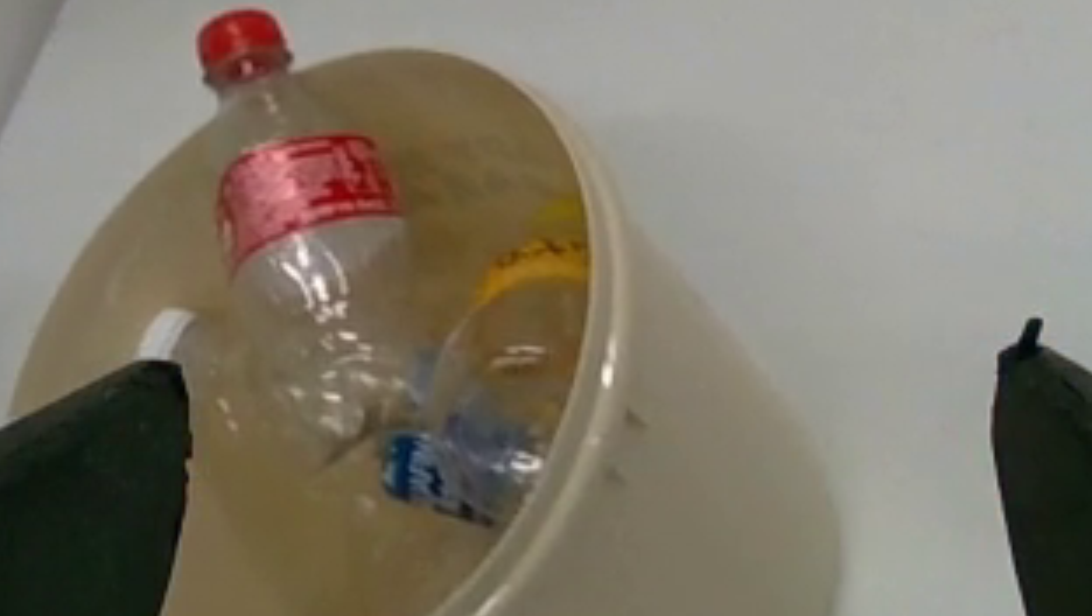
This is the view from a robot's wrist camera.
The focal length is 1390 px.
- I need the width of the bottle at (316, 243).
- 5.9 centimeters
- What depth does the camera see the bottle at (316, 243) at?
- 44.2 centimeters
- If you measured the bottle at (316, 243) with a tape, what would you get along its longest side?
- 15.3 centimeters
